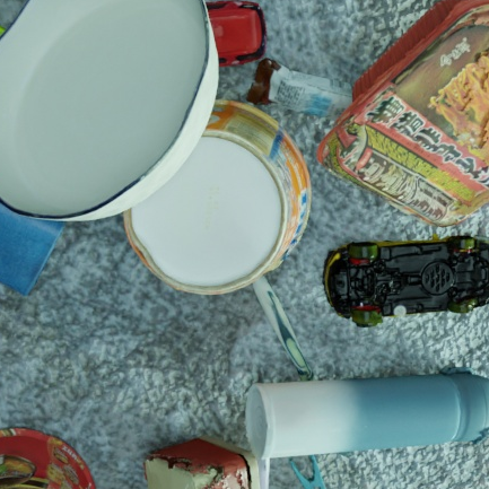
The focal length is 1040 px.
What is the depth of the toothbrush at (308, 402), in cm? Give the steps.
Edges: (262, 277), (261, 462)
Actual size across the view ~ 16.2 cm
Size in pixels = sqrt((262 - 261)**2 + (462 - 277)**2) = 185 px
Depth = focal length * actual size / size in pixels = 1040 * 16.2 / 185 = 91.1 cm
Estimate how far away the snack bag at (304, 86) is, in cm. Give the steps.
Edges: (255, 72), (348, 105)
Actual size across the view ~ 8.0 cm
Size in pixels = sqrt((348 - 255)**2 + (105 - 72)**2) = 99 px
Depth = focal length * actual size / size in pixels = 1040 * 8.0 / 99 = 84.0 cm
